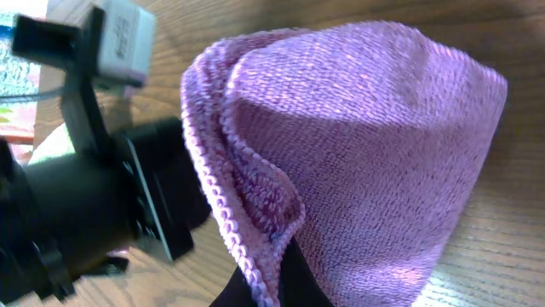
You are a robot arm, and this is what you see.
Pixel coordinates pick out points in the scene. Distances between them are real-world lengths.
distance from the spot at (50, 208) to the spot at (513, 227) is roughly 8 inches
distance from the spot at (82, 116) to the spot at (56, 289) is roughly 3 inches
distance from the spot at (68, 216) to the spot at (140, 136) is roughly 2 inches
Looking through the camera, the spot at (82, 116) is about 5 inches away.
The z-distance from the camera to the spot at (50, 208) is 4 inches.
Along the camera's viewing axis, the spot at (56, 289) is 5 inches out.
